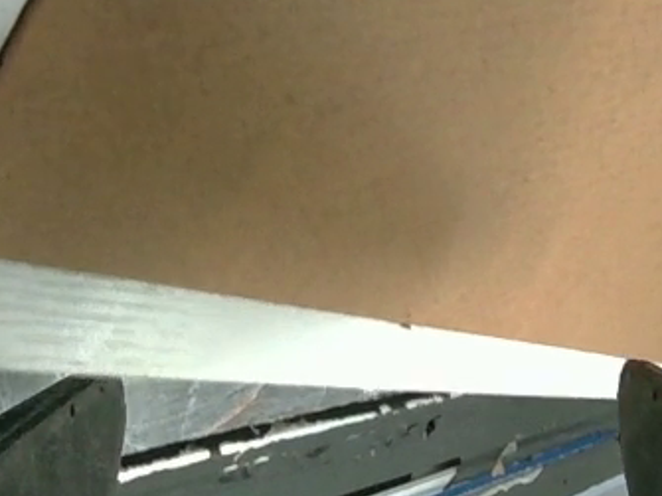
Question: How much is the distance from the spot at <443, 238> to the spot at <329, 315>, in mm?
Answer: About 25 millimetres.

Question: Quick sanity check: the spot at <417, 147> more than 170 millimetres out from the camera?
Answer: No.

Question: Distance between the spot at <269, 473> and the spot at <398, 473> please
Answer in mm.
Answer: About 68 millimetres.

